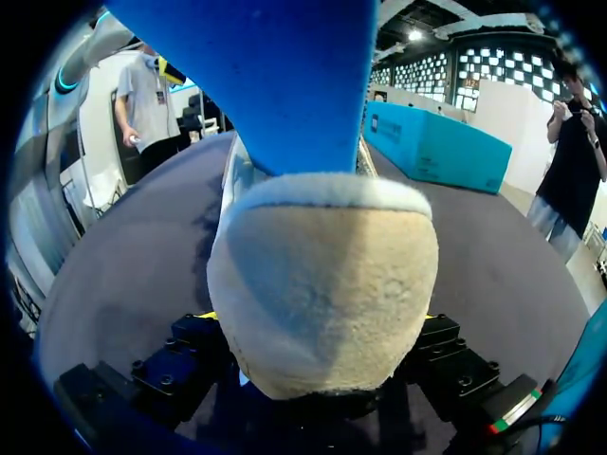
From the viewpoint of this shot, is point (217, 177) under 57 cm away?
Yes.
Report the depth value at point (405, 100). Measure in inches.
Maybe 194.9 in.
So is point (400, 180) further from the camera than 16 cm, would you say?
Yes.
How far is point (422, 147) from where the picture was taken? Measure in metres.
0.299 m from the camera.
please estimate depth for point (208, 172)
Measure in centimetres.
Approximately 35.2 cm.
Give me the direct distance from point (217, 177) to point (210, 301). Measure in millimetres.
Around 264 mm, point to point.
